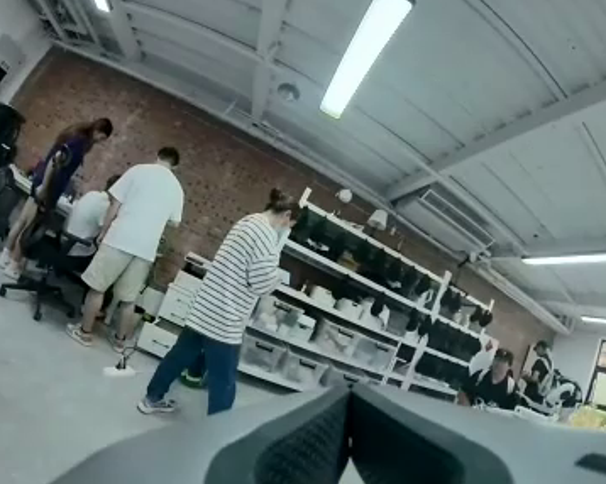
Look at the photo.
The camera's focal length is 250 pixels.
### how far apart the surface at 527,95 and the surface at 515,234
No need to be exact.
~215cm.

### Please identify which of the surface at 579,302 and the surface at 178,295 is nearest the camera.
The surface at 178,295.

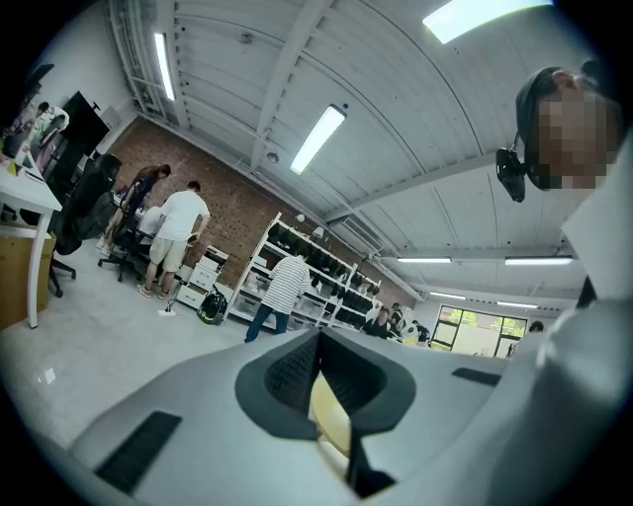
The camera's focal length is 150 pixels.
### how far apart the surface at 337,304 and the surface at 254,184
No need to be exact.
~307cm.

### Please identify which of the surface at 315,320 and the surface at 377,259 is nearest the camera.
The surface at 315,320.

